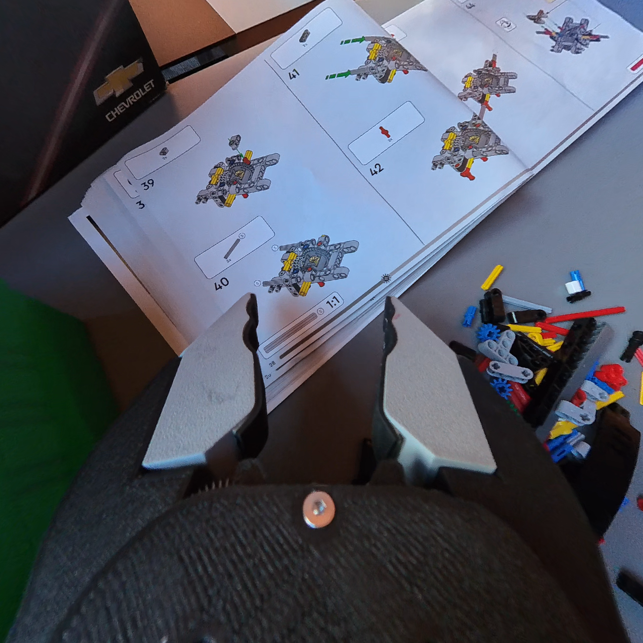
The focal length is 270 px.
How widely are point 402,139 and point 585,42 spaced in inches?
9.86

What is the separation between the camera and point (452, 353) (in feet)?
0.30

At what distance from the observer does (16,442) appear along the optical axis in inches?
3.47

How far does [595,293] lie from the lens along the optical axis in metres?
0.20

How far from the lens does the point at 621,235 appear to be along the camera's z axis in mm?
214

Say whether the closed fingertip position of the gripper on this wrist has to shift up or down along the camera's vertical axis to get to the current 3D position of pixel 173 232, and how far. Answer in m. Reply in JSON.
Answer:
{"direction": "up", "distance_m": 0.046}

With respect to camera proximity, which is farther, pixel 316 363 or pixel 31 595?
pixel 316 363

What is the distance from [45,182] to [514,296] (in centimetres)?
33.8

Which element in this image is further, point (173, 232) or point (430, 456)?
point (173, 232)

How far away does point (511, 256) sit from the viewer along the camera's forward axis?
203 millimetres

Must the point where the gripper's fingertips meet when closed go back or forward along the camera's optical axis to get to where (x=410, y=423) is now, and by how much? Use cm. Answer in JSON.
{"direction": "back", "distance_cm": 8.3}

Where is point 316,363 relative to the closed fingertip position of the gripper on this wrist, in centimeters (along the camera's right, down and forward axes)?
(-0.3, 4.2, 2.1)

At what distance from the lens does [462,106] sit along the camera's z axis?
19.3 cm

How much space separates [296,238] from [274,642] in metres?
0.18

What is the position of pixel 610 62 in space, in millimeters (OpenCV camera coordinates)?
(271, -243, 253)

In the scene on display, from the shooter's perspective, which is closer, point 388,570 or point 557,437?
point 388,570

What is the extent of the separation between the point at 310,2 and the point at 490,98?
19.0 centimetres

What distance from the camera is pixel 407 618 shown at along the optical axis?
38 mm

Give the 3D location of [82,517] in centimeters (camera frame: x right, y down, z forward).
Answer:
(-4.6, 3.8, 5.2)

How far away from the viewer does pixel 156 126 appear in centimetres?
20.7

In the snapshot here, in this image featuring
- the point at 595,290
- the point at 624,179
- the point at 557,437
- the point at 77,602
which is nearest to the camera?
the point at 77,602

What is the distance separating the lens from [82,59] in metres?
0.17

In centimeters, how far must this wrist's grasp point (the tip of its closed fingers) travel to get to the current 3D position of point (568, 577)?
12.9

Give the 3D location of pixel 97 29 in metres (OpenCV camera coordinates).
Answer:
(-0.135, -0.176, 0.163)

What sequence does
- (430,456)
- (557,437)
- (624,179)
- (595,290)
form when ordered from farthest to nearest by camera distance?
(624,179)
(595,290)
(557,437)
(430,456)

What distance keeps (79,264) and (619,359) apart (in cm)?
37.4

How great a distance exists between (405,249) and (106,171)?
0.22 metres
